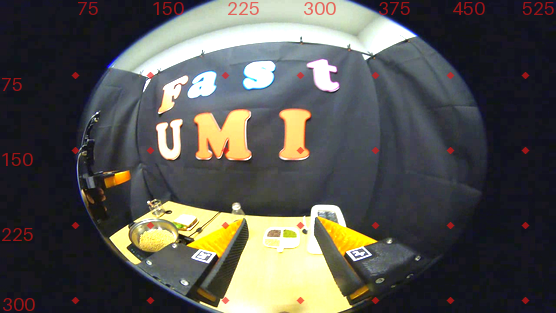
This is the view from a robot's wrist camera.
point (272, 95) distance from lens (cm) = 57.9
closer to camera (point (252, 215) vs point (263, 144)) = point (263, 144)
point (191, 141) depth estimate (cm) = 66.5
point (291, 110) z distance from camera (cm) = 60.0
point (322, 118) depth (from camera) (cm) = 60.0
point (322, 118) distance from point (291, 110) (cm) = 15.1
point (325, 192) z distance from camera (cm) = 71.1
